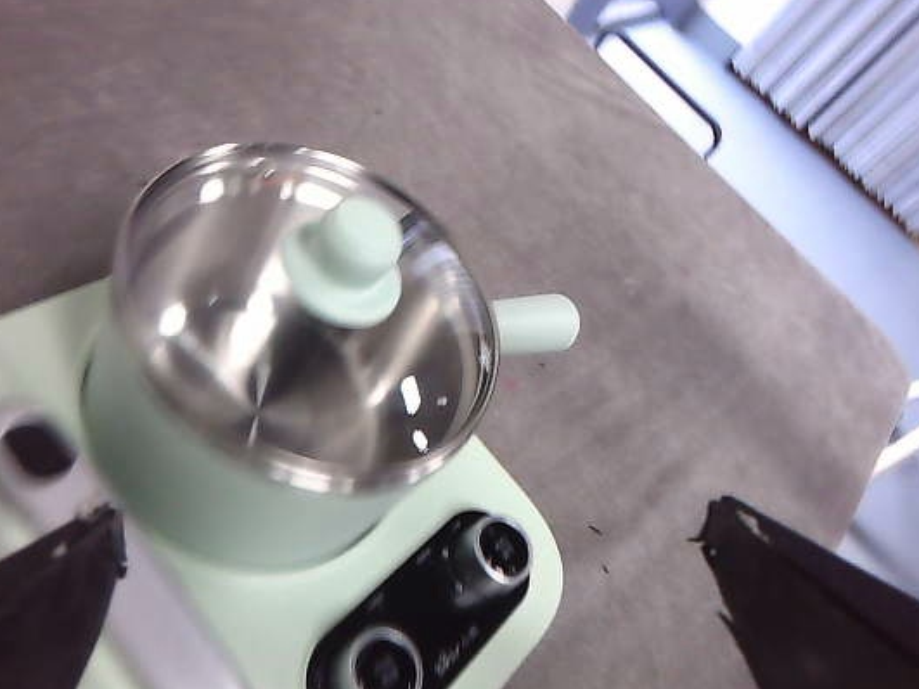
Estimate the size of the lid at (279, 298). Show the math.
Real size ≈ 15.4 cm
Edges: (139, 200), (469, 431)
Size in the image = √((469 - 139)² + (431 - 200)²) = 403 px
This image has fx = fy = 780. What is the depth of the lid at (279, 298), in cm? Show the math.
Depth = focal length × real size / size in the image = 780 × 15.4 / 403 = 29.8 cm
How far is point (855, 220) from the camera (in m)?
2.881
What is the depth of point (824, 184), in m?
2.951
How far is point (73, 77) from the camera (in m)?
0.516
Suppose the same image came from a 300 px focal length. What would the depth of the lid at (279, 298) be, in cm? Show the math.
Depth = focal length × real size / size in the image = 300 × 15.4 / 403 = 11.5 cm
